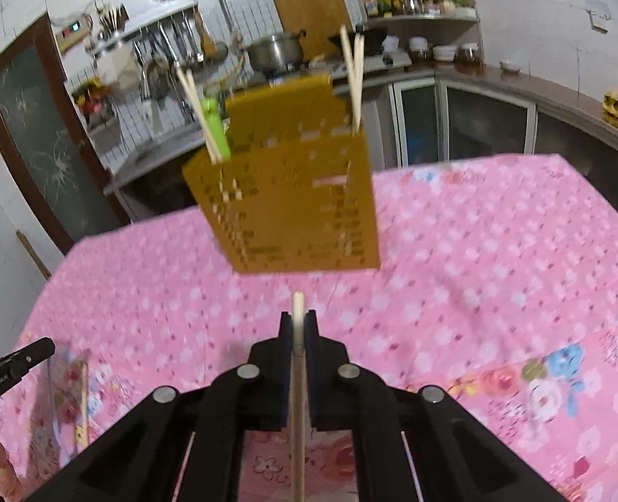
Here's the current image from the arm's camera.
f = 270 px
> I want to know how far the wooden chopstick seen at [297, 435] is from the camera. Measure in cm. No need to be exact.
About 10 centimeters.
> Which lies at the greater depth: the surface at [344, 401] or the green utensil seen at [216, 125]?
It's the green utensil seen at [216, 125].
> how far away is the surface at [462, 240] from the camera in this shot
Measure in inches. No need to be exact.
Approximately 9 inches.
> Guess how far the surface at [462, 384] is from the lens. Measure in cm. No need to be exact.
15 centimeters from the camera.
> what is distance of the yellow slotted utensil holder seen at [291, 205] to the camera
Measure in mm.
Around 214 millimeters.
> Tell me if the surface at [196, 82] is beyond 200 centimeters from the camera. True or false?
false
